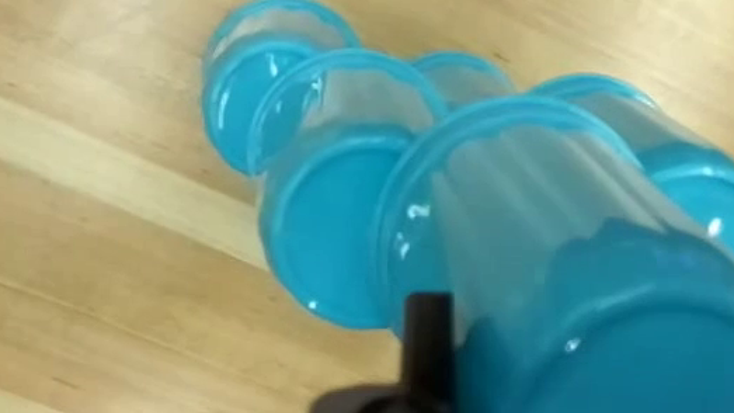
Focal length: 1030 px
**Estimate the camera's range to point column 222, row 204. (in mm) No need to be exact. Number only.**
487

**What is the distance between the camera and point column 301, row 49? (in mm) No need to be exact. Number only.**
359

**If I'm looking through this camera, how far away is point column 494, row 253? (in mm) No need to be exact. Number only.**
178

